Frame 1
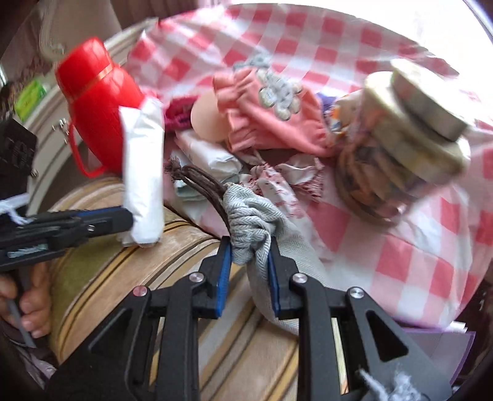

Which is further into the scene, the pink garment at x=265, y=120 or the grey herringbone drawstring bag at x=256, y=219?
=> the pink garment
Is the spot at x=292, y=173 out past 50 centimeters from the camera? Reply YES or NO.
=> NO
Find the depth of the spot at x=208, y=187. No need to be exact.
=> 14 centimeters
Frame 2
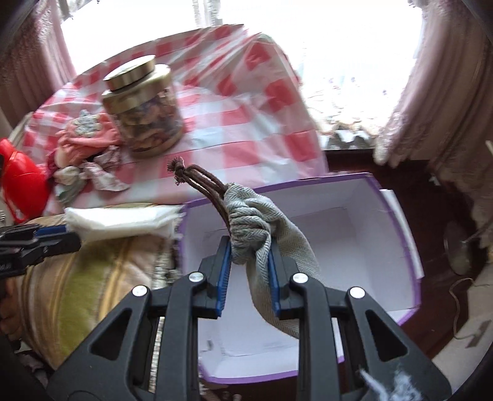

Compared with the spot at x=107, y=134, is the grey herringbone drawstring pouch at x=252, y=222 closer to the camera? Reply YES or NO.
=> YES
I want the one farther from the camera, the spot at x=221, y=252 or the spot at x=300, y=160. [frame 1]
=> the spot at x=300, y=160
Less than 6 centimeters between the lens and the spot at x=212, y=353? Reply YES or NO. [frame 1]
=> NO
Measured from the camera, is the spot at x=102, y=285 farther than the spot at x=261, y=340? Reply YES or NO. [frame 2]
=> NO
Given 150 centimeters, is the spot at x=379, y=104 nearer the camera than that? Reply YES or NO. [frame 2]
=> YES
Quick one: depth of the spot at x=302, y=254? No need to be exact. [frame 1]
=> 13 centimeters
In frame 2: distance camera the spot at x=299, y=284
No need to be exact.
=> 7 centimeters
